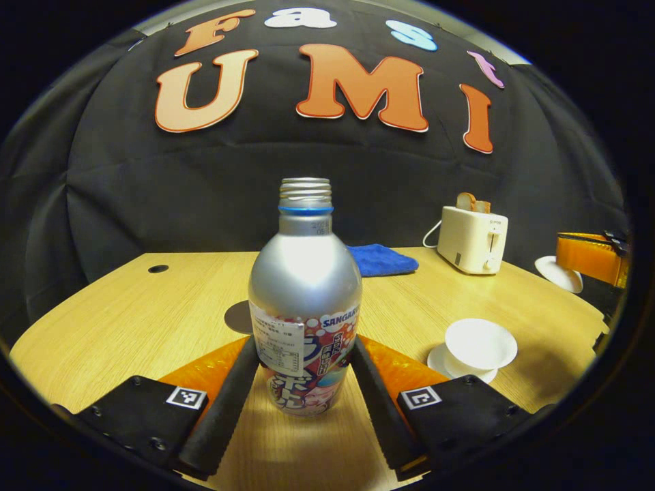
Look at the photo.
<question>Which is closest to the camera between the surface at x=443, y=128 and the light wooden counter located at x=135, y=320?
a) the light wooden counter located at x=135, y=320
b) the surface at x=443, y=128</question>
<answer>a</answer>
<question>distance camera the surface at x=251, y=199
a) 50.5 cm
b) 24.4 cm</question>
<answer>a</answer>
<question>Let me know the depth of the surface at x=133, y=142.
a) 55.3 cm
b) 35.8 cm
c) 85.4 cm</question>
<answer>b</answer>
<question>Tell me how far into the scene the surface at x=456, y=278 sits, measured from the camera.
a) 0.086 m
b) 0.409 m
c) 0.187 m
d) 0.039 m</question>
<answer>b</answer>
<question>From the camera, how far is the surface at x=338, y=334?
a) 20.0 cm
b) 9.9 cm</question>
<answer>b</answer>
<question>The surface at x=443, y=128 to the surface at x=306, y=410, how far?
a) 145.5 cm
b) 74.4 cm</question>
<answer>b</answer>
